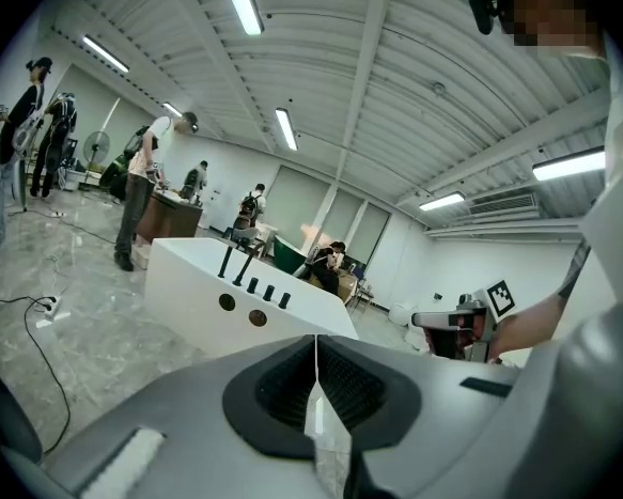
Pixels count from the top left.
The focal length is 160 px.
Prompt: Along the viewing direction, how far away is the point at <191, 276>?
Response: ~0.84 m

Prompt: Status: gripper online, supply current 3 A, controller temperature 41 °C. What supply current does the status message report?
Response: The status message reports a supply current of 3 A.

Prompt: Is it the case that the spot at <361, 227> is closer to the camera than the spot at <270, 276>?
Response: No

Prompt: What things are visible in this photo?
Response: The photo shows several people, a standing fan, ceiling lights, tables, a cable on the floor, and a pale structure with round holes and dark pegs.

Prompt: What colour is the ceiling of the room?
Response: The ceiling is white.

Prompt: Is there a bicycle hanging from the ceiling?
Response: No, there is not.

